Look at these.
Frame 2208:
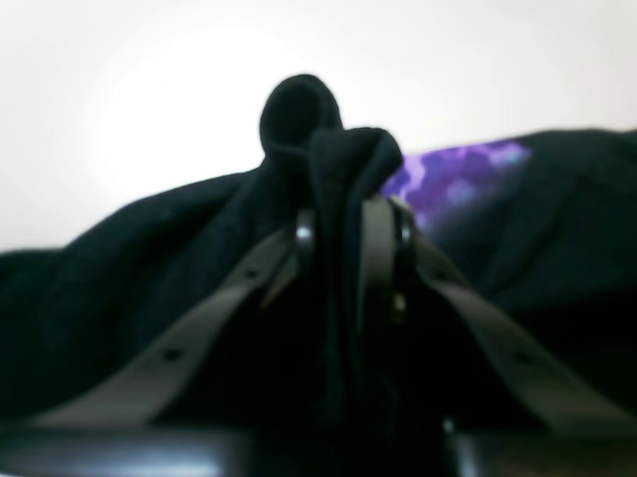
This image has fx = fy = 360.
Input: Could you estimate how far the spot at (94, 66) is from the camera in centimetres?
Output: 21.1
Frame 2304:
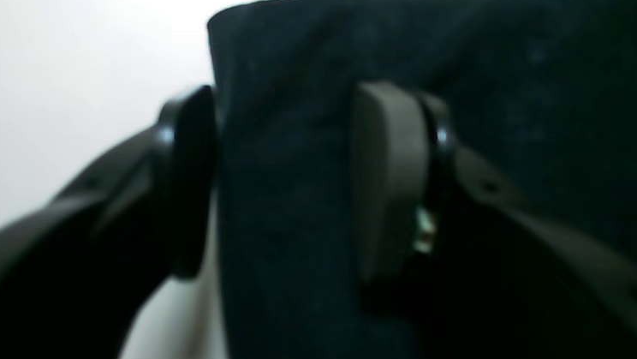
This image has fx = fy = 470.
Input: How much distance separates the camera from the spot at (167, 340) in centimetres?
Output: 13.3
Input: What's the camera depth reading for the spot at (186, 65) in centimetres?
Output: 13.9
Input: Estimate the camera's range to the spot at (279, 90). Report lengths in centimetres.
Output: 12.6
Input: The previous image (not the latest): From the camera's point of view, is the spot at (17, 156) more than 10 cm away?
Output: Yep
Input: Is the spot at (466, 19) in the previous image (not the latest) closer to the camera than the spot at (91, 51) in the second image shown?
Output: Nope
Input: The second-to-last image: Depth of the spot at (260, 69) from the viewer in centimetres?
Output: 20.9
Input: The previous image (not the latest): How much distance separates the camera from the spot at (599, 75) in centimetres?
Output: 20.8
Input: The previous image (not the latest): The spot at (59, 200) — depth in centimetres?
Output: 18.4
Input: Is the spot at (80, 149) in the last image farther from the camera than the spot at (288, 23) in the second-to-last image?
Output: Nope
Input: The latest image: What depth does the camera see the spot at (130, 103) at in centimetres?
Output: 13.6
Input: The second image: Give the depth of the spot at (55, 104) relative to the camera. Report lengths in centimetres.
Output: 13.3
